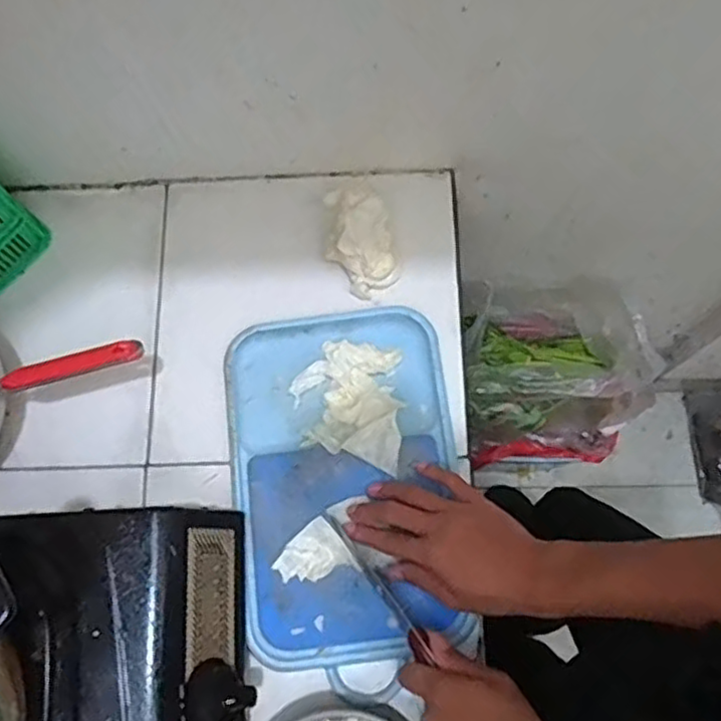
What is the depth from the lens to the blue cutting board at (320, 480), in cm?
61.8
